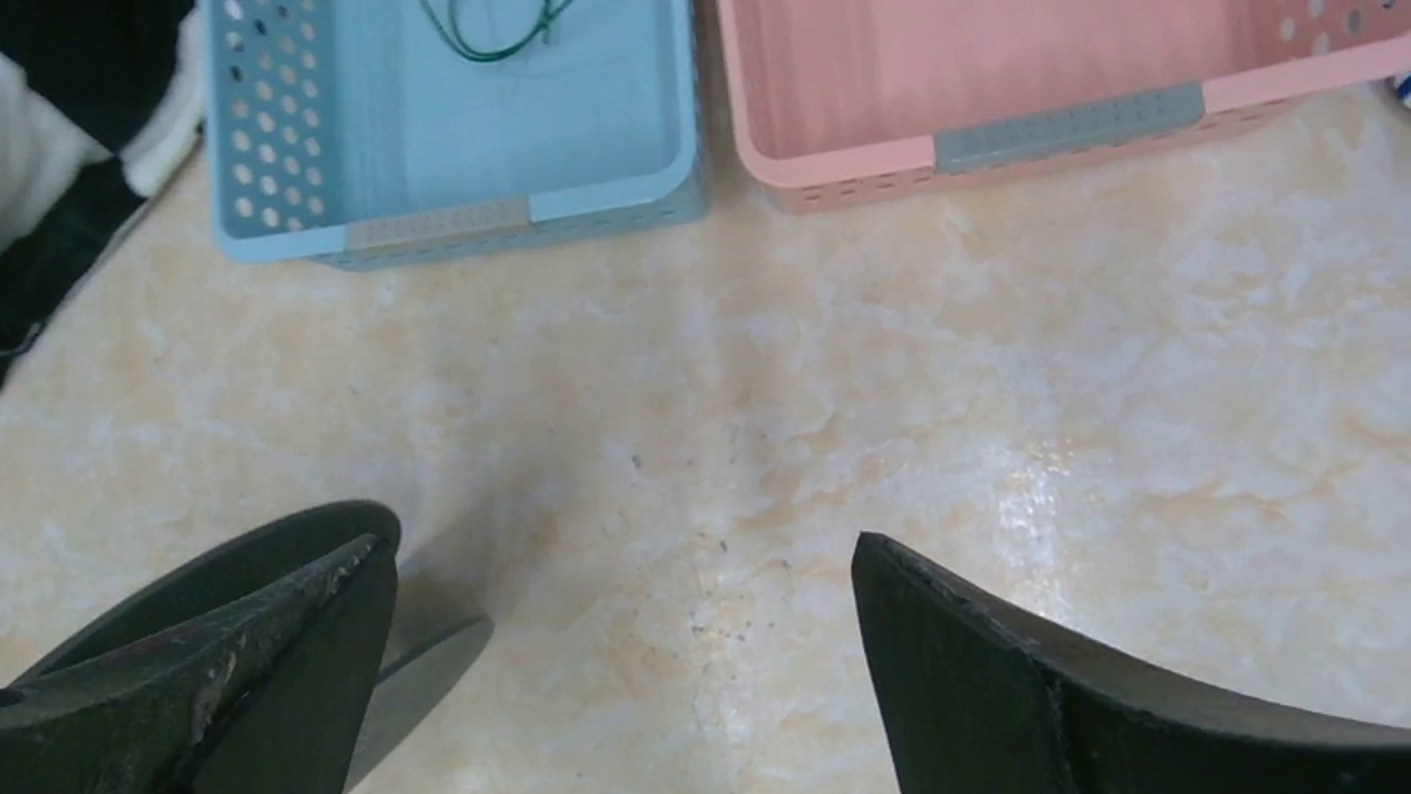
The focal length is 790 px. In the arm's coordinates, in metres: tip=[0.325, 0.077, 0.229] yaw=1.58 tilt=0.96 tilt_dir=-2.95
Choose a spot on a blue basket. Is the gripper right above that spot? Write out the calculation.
Blue basket: pixel (404, 154)
Spot straight below the gripper: (752, 514)
Offset right in the picture ≈ -0.173 m
Offset up in the picture ≈ 0.181 m
Picture right, in the arm's axes = (cos(yaw), sin(yaw)) = (cos(1.58), sin(1.58)) = (-0.009, 1.000)
Picture up, in the arm's axes = (-sin(yaw), cos(yaw)) = (-1.000, -0.009)
Move = offset right × picture right + offset up × picture up = -0.173 × (-0.009, 1.000) + 0.181 × (-1.000, -0.009) = (-0.179, -0.175) m
New position = tip + move = (0.325, 0.077) + (-0.179, -0.175) = (0.146, -0.098) m
Length of the move = √((-0.179)² + (-0.175)²) = 0.250 m
Lined up (within 0.02 m)? 0.250 ≥ 0.02, so no
